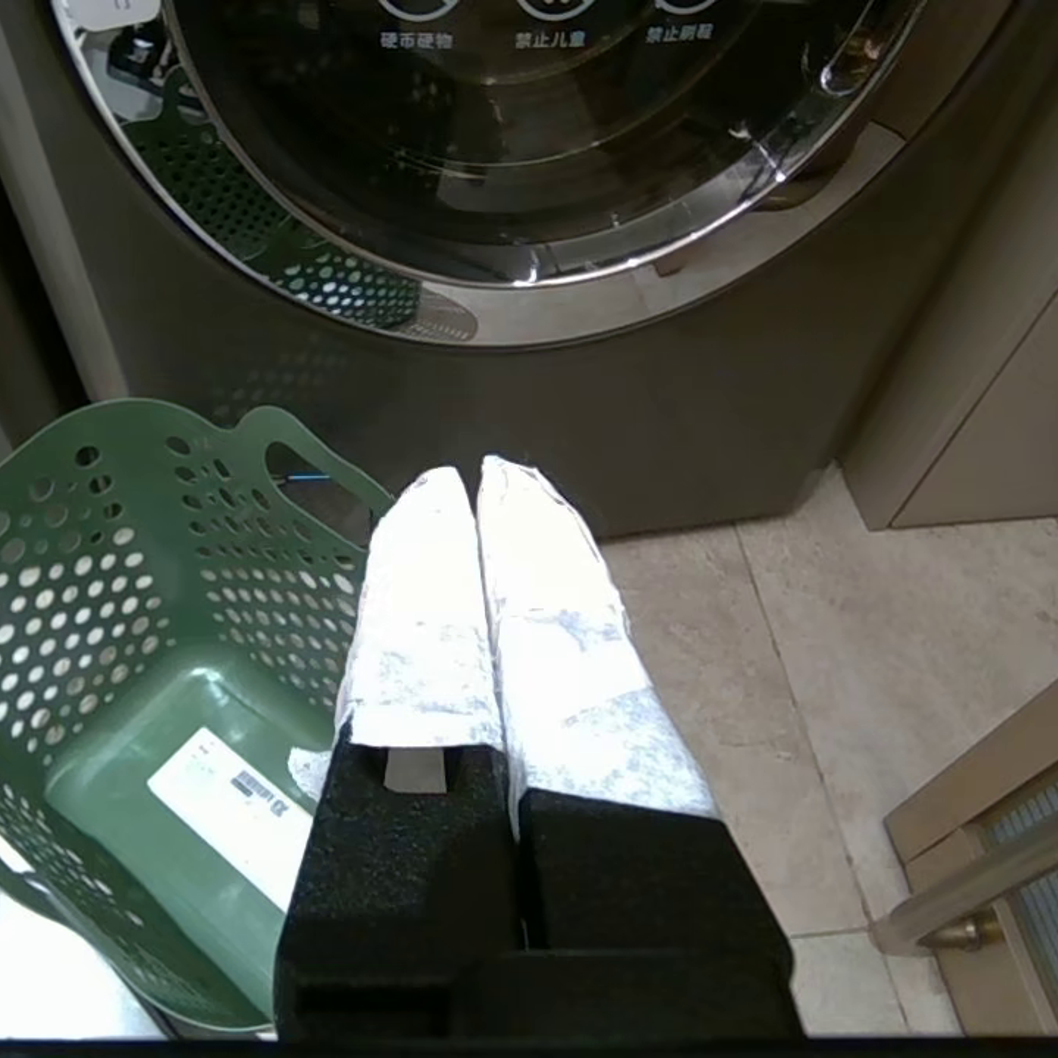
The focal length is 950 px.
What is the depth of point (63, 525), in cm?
67.2
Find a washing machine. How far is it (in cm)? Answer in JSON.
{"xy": [544, 232], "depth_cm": 61.4}
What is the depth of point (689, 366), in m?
0.723
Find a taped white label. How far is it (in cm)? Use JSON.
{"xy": [244, 817], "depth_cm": 77.3}
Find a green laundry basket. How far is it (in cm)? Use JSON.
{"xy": [100, 626], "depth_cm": 75.3}
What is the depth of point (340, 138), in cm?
55.1
